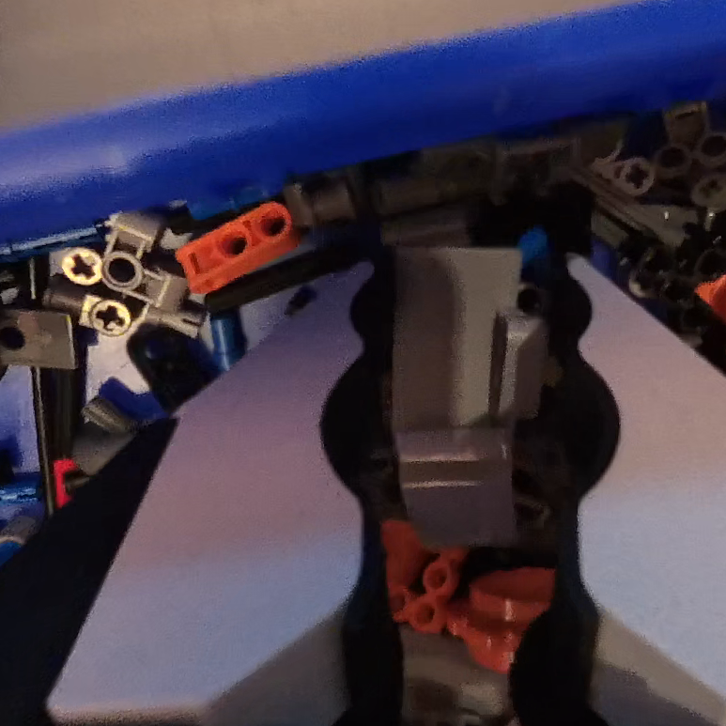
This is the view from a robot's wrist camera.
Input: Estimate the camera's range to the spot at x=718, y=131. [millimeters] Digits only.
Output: 130
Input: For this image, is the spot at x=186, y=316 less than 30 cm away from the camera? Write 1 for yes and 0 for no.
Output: 1
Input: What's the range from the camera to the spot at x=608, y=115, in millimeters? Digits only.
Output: 133
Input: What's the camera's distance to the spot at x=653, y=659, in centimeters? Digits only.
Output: 6.4
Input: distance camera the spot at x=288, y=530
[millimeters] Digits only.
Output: 81
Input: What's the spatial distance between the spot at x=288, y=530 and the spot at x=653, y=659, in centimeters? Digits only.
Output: 3.8
